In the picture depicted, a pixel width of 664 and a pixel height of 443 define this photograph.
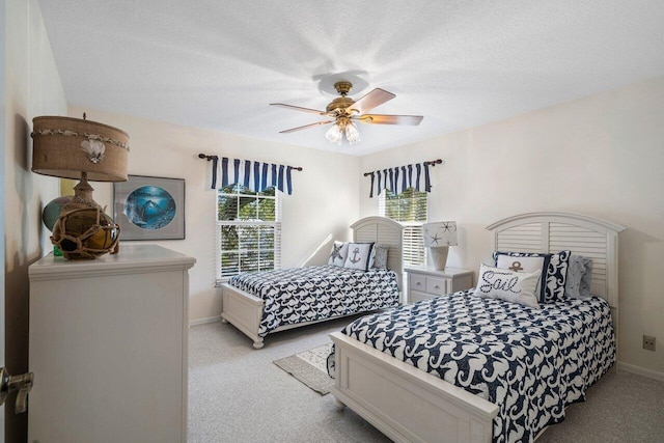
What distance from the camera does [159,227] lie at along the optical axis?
12.4ft

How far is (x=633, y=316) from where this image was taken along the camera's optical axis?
2766mm

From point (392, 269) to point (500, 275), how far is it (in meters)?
1.90

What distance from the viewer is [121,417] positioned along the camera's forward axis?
1158 millimetres

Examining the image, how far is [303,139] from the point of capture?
455cm

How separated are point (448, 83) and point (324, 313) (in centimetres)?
267

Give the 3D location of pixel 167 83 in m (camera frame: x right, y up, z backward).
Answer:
(-1.42, 1.19, -2.78)

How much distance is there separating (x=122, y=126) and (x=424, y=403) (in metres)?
3.92

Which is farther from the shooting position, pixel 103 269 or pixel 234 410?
pixel 234 410

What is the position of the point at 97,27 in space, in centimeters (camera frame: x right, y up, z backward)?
(-147, 121, -201)

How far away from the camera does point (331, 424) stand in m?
2.08

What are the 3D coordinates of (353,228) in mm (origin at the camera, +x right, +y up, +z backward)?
(353, -121, -5355)

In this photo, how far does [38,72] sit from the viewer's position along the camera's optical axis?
1767 mm

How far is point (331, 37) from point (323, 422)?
2500 millimetres

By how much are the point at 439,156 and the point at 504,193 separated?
1033mm

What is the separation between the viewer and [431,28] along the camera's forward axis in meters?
1.97

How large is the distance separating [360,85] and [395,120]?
426mm

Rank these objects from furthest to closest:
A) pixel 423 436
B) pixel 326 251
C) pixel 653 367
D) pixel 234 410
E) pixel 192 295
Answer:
pixel 326 251
pixel 192 295
pixel 653 367
pixel 234 410
pixel 423 436

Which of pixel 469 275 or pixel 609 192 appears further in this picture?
pixel 469 275

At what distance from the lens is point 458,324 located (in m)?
2.09

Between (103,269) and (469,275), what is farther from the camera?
(469,275)

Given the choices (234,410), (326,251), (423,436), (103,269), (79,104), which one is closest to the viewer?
(103,269)

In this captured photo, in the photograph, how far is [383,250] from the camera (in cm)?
457
